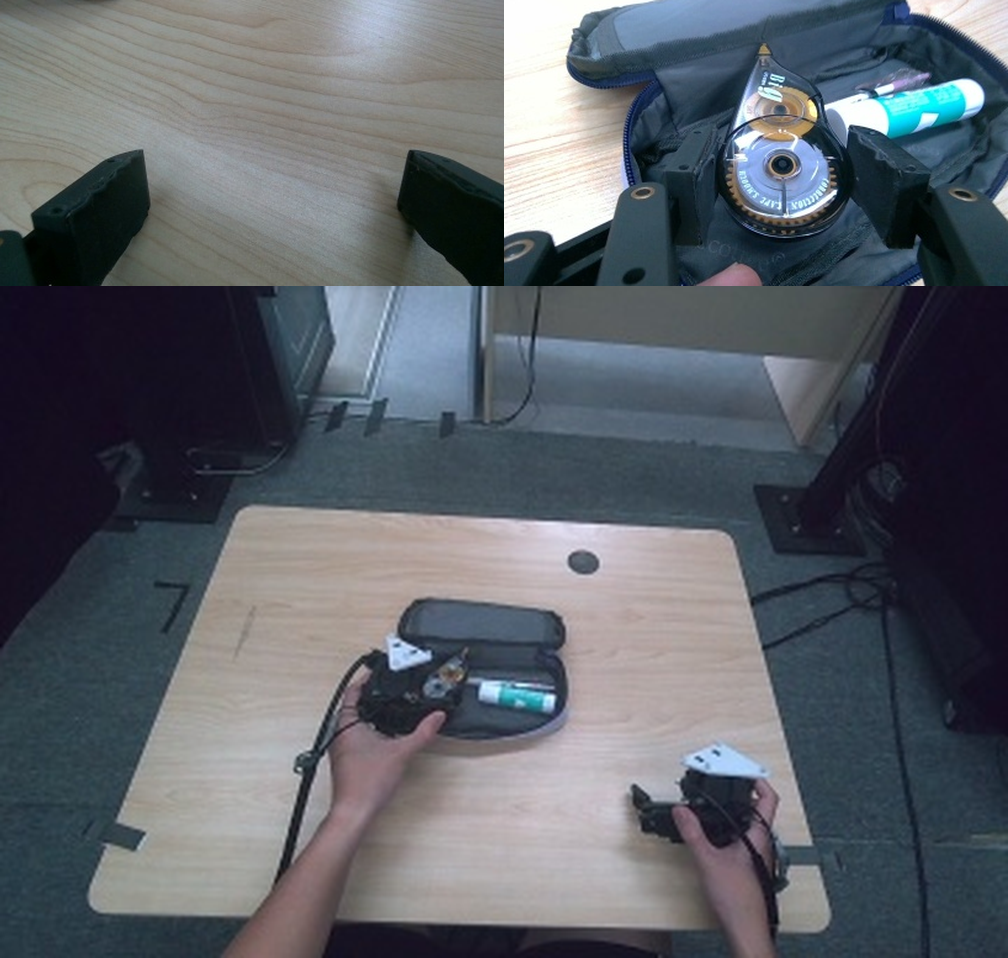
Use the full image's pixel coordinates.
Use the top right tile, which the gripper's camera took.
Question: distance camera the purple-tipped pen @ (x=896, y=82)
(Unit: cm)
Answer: 17.7

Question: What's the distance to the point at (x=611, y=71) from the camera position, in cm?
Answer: 12.2

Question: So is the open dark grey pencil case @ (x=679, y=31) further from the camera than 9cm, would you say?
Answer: yep

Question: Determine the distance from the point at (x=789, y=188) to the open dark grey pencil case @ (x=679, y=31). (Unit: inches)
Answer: 4.1

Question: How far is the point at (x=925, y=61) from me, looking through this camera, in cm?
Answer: 19.2

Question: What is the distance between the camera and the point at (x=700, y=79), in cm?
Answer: 14.0

